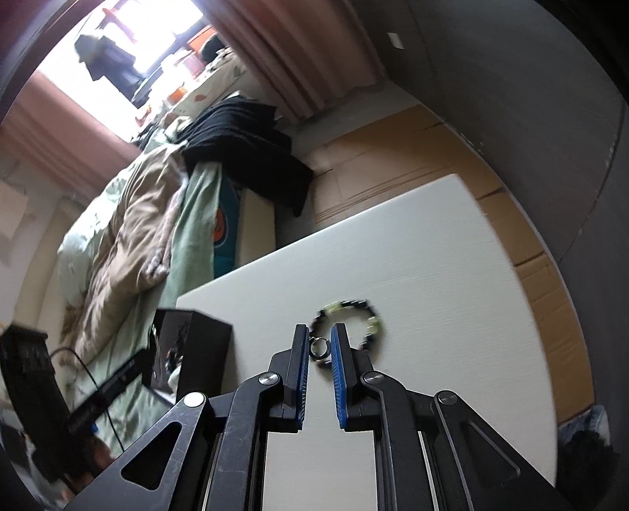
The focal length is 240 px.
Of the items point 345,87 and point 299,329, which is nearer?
point 299,329

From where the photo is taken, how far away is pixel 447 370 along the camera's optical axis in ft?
0.479

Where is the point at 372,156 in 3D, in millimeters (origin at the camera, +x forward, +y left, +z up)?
(923, -228, 480)

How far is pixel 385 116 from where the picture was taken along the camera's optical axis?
100.2 centimetres

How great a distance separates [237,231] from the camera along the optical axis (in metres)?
0.665

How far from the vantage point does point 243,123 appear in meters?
0.805

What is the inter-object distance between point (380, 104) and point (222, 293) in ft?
4.242

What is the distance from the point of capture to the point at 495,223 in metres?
0.560

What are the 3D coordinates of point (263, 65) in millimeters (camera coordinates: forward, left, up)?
(938, 295, 1116)

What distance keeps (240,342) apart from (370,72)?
1.534 m

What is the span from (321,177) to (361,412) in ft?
3.474

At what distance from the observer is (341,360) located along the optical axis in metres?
0.089

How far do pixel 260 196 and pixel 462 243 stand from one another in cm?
77.2

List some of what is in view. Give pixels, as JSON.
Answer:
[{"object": "beaded bracelet", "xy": [350, 324]}, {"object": "small ring", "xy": [319, 349]}]

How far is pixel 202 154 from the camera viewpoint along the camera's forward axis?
0.622 metres

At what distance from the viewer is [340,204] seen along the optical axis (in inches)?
35.08

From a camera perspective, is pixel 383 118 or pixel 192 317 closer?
pixel 192 317

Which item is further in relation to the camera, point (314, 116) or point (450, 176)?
point (314, 116)
